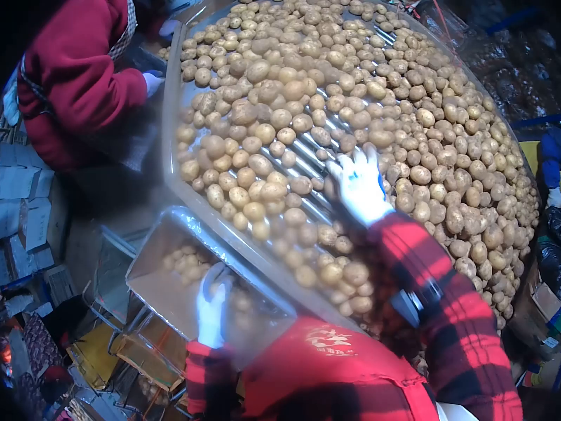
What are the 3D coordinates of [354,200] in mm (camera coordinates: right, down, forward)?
(129, -19, 361)

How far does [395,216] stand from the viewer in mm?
308

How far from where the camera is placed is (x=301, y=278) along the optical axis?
0.44m

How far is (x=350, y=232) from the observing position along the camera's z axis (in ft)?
1.44

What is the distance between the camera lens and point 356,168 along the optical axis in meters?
0.38

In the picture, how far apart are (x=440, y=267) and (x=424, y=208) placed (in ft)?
0.58

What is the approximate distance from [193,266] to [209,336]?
0.39 meters

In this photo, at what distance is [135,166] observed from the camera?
65.3 centimetres

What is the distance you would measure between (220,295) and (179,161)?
30.6 cm

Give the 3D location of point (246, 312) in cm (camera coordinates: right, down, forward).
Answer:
(-12.0, 33.0, 65.1)

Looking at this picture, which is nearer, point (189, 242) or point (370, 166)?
point (370, 166)

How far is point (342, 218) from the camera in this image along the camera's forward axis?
1.486 feet

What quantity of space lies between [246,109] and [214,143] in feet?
0.32

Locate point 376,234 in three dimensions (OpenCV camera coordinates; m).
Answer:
(0.153, 0.036, 0.321)

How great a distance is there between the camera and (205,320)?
0.34 meters

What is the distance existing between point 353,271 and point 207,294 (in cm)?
29.5

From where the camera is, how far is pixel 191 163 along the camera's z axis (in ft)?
1.47

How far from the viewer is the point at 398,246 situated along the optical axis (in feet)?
0.94

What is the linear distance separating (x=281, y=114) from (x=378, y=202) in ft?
0.90
